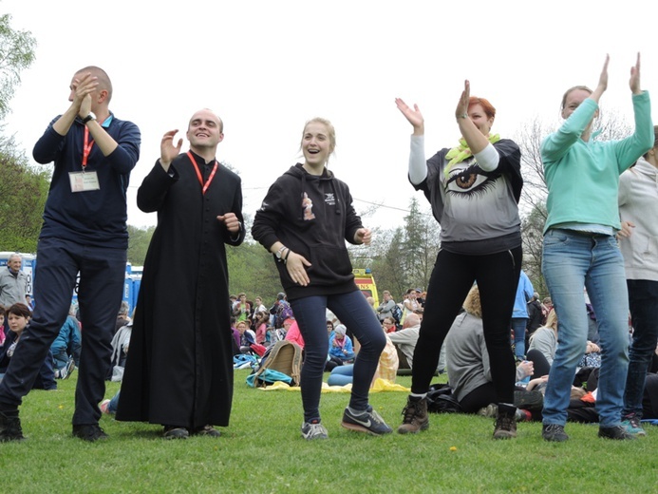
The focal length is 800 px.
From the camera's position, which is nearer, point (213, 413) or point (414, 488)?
point (414, 488)

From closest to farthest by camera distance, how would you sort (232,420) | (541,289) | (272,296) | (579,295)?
(579,295)
(232,420)
(541,289)
(272,296)

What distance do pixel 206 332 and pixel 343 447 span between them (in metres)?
1.42

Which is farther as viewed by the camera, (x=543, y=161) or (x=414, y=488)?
(x=543, y=161)

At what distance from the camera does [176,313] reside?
219 inches

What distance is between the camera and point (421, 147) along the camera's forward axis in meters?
5.34

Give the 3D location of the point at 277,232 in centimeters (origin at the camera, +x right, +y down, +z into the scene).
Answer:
(-36, -10, 552)

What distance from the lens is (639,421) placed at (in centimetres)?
577

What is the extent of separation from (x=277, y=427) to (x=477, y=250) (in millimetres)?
2097

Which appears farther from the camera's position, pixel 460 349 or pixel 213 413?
pixel 460 349

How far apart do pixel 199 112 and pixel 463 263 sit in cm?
222

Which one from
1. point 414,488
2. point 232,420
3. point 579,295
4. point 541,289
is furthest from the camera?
point 541,289

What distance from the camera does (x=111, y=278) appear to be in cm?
545

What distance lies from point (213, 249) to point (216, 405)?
1.11 meters

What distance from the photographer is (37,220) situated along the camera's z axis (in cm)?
3906

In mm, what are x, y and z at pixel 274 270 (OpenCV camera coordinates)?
(-3758, 1615, 55312)

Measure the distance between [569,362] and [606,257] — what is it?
73 cm

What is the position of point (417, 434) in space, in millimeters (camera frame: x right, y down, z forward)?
(609, 1293, 5492)

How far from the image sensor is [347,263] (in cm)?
554

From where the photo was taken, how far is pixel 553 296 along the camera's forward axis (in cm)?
528

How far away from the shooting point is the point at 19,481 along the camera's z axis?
393 centimetres

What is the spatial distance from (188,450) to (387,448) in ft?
3.92

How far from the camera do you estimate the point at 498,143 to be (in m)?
5.47
